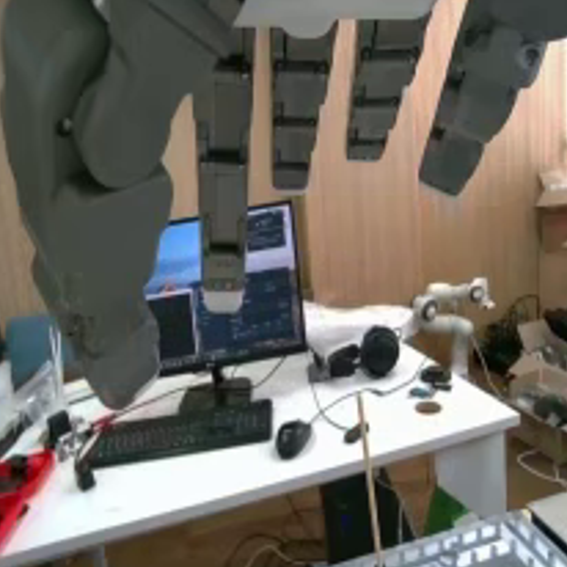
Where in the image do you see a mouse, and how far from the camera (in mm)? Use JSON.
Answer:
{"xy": [293, 439], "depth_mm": 765}

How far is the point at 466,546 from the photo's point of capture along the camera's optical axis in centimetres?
42.4

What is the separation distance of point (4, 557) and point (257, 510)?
1.359 meters

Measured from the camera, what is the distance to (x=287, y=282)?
1.030 meters

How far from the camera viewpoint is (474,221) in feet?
9.329

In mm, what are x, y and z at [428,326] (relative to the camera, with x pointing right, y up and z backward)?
(976, -218, -2536)

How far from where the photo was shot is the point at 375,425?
0.819 m

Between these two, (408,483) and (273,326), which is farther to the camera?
(408,483)

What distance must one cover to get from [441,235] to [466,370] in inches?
29.71

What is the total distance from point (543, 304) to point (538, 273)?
187 millimetres

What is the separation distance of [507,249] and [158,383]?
2.786 metres

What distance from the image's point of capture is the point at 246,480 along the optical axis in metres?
0.711

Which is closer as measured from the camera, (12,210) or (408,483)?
(408,483)

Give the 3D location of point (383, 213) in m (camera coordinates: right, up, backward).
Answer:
(0.700, 0.368, -2.635)

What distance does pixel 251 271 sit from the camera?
3.387 feet

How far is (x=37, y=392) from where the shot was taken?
0.996 m

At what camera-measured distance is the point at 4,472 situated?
82.1cm

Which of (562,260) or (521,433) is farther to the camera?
(562,260)

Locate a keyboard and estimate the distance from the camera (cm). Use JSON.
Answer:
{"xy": [180, 436], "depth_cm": 86.7}
